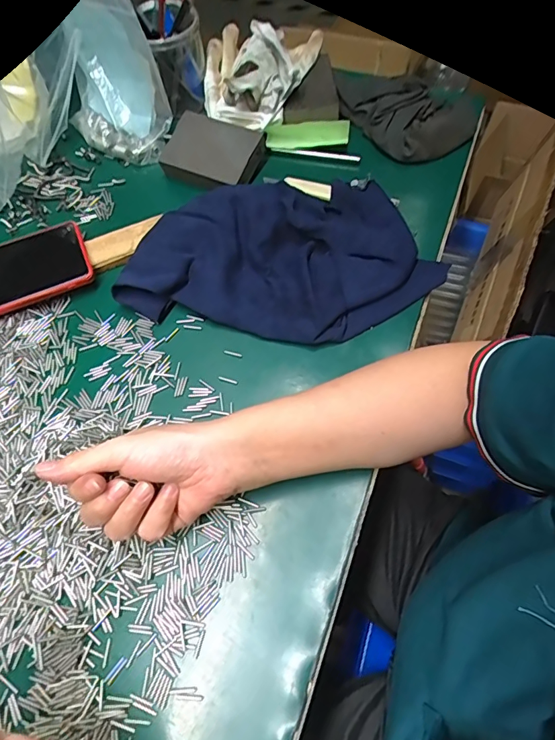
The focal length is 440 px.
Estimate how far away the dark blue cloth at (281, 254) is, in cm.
43.6
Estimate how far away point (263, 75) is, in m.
0.501
